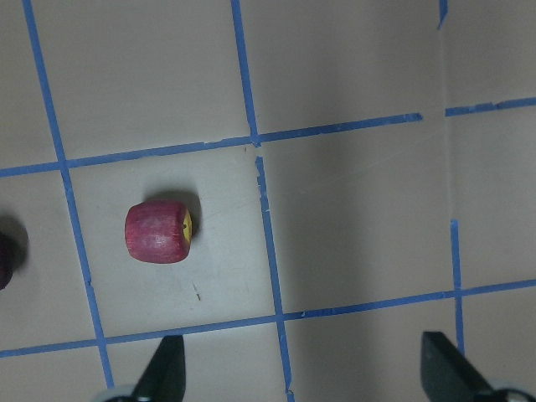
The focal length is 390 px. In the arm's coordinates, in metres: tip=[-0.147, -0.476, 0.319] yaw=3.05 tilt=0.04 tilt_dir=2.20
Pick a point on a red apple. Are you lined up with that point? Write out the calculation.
Red apple: pixel (159, 224)
Where the gripper would land: (274, 209)
Offset right in the image ≈ -0.128 m
Offset up in the image ≈ -0.003 m
Image right, in the arm's axes = (cos(yaw), sin(yaw)) = (cos(3.05), sin(3.05)) = (-0.996, 0.091)
Image up, in the arm's axes = (-sin(yaw), cos(yaw)) = (-0.091, -0.996)
Move = offset right × image right + offset up × image up = -0.128 × (-0.996, 0.091) + (-0.003) × (-0.091, -0.996) = (0.128, -0.009) m
Goal = tip + move = (-0.147, -0.476) + (0.128, -0.009) = (-0.019, -0.485) m
Distance to move = √(0.128² + (-0.009)²) = 0.128 m
Lined up (within 0.02 m)? 0.128 ≥ 0.02, so no
